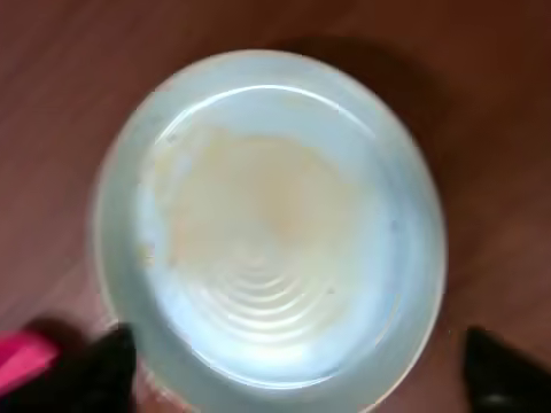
depth to the surface at (239, 177) (cm) = 20.5
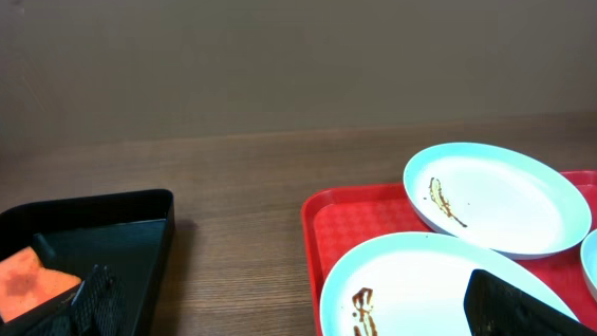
depth to the surface at (549, 123) (cm) = 60.2
